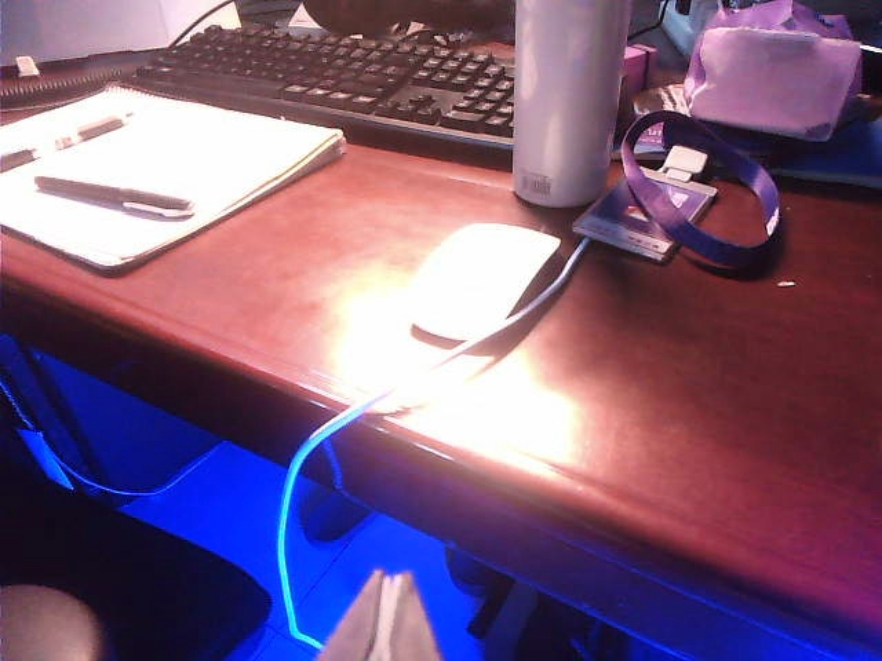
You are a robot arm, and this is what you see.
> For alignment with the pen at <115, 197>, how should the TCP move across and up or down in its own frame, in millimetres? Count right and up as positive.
-225, -48
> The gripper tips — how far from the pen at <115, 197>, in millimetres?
421
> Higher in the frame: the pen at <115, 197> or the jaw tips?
the pen at <115, 197>
